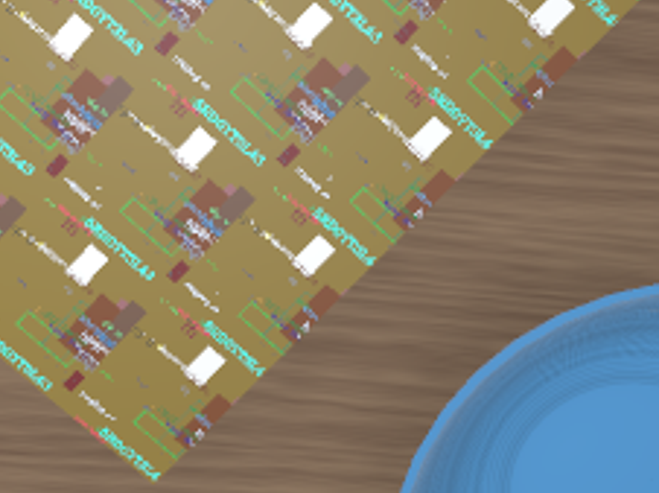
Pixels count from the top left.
less depth (the spot at (77, 491) vs the spot at (511, 45)): the spot at (511, 45)
less depth (the book at (228, 27) vs the spot at (301, 474)): the book at (228, 27)
less depth (the spot at (392, 427) vs the spot at (319, 112)): the spot at (319, 112)
